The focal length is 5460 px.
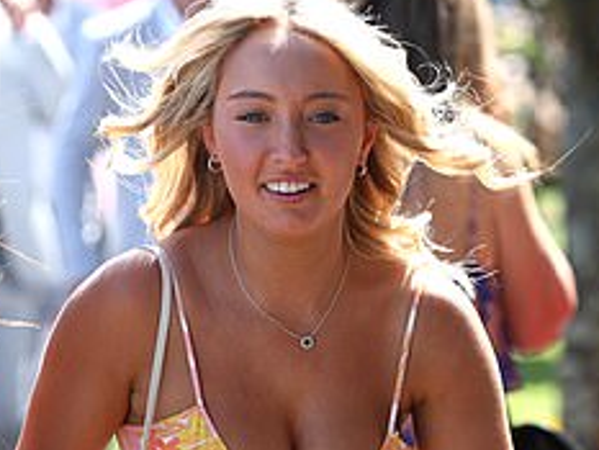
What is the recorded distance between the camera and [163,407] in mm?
7272

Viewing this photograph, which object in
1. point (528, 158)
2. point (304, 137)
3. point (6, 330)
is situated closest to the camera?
point (304, 137)

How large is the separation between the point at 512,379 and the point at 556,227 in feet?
110

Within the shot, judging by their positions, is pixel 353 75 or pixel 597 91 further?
pixel 597 91

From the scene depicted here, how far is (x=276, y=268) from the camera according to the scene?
293 inches

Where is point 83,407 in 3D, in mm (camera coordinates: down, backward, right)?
(244, -7278, -288)

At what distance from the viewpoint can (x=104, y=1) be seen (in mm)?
30378

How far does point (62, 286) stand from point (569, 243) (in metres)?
5.48

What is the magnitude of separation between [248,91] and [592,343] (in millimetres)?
15204

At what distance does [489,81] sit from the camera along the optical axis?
9.95m

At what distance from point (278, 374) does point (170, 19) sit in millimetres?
9637

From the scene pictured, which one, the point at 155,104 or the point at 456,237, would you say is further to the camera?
the point at 456,237

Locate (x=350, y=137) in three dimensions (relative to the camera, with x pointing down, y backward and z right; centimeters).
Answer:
(-12, -730, 7)

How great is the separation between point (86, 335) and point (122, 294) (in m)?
0.09

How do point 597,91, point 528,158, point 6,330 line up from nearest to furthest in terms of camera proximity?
1. point 528,158
2. point 6,330
3. point 597,91

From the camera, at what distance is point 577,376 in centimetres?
2260

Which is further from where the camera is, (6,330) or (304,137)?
(6,330)

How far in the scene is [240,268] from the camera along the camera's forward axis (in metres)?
7.48

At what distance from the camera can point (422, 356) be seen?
7.44m

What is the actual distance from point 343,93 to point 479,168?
0.51 meters

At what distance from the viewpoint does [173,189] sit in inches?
304

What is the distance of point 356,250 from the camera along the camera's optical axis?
765cm

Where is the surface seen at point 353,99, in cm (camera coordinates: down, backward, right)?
(-17, -733, 7)
